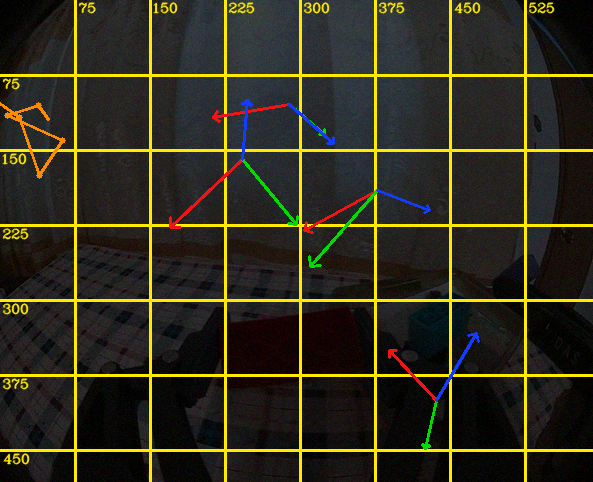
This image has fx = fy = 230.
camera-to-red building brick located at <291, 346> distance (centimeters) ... 9.4
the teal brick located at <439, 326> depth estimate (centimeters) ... 16.2
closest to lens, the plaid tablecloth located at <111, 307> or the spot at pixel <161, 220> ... plaid tablecloth located at <111, 307>
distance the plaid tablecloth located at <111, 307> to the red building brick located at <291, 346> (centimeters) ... 30.2
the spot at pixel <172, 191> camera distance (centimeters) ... 35.3
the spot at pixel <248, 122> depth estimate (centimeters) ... 33.3
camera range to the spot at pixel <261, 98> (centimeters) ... 30.5
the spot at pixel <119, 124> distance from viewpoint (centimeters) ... 29.6
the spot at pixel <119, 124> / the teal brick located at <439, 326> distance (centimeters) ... 58.3
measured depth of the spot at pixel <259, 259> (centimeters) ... 41.6
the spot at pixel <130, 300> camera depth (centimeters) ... 26.9
